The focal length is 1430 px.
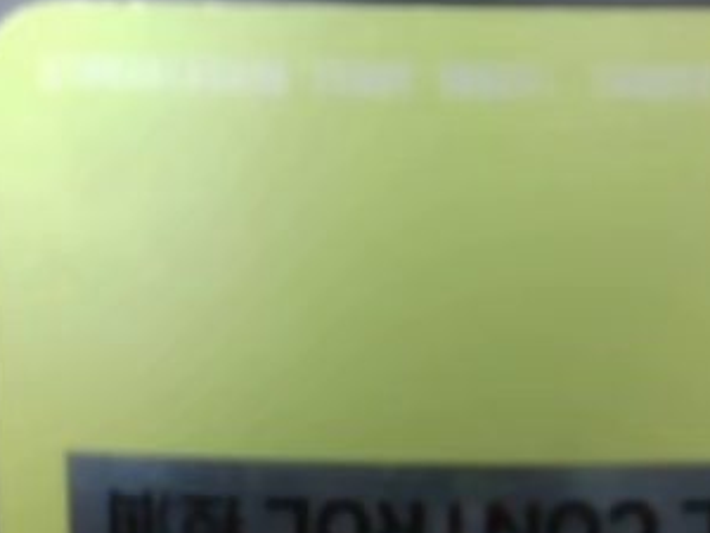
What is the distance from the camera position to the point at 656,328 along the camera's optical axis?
0.265 ft

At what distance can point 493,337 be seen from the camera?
3.16 inches

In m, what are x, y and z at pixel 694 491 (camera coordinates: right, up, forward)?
(0.020, -0.013, 0.084)

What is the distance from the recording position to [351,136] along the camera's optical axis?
0.076m

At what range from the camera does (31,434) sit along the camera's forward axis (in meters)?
0.083

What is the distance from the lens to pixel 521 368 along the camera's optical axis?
81 mm

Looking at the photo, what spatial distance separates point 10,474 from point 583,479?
33 millimetres

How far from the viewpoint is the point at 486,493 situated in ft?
0.274

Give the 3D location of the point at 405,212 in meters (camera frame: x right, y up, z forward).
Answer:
(0.003, 0.003, 0.077)

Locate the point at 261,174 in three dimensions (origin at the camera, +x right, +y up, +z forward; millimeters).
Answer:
(-5, 5, 76)

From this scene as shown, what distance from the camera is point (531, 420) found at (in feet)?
0.269

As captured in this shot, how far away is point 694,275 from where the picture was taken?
80 mm

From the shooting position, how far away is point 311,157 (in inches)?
3.00
